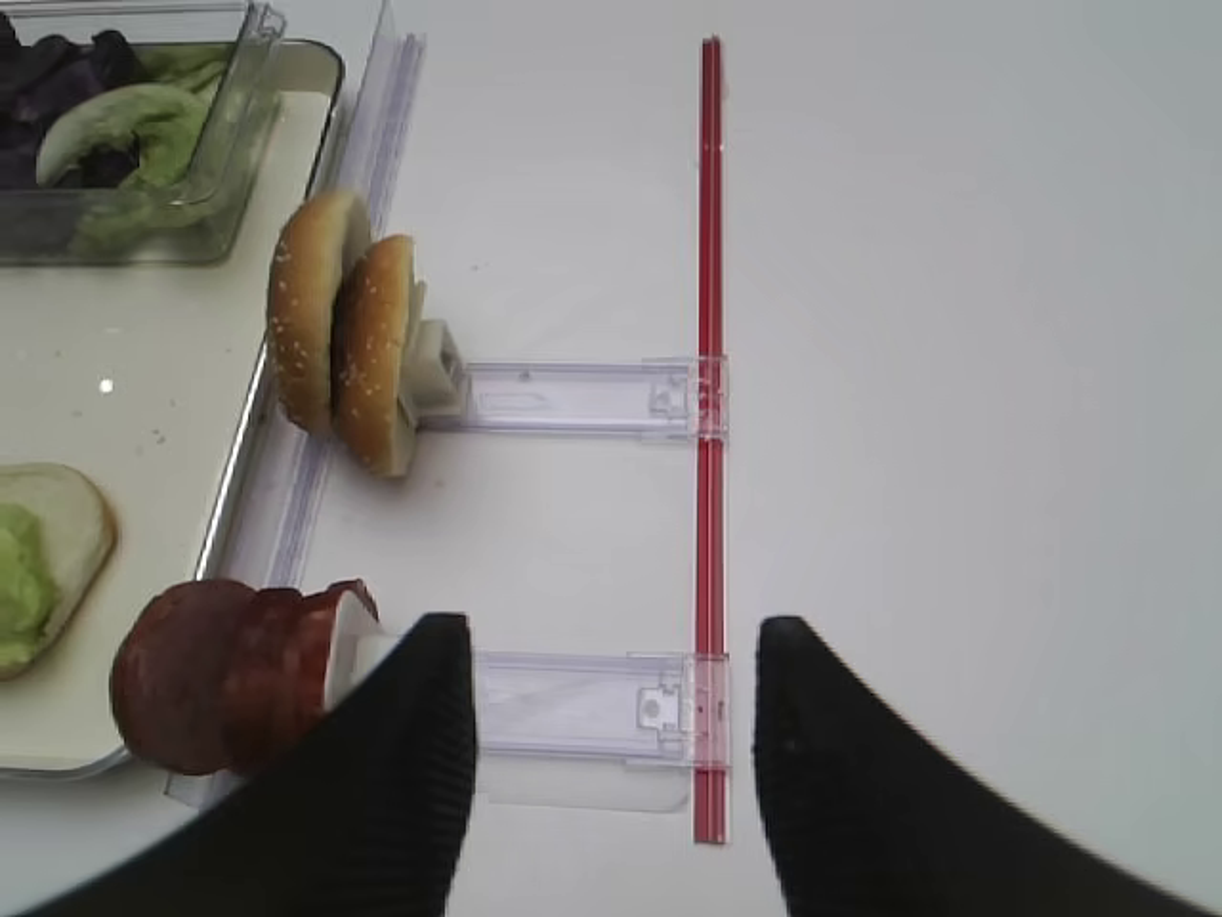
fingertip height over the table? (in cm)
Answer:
21.4 centimetres
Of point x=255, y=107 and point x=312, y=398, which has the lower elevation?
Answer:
point x=255, y=107
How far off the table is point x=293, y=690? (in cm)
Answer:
5.8 centimetres
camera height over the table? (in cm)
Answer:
33.3 centimetres
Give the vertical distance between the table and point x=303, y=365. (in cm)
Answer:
7.5 centimetres
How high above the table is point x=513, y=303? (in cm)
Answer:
0.0 centimetres
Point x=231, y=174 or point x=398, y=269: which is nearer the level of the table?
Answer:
point x=231, y=174
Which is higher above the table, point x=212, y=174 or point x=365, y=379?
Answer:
point x=365, y=379
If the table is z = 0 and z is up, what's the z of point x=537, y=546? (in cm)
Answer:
0.0 centimetres
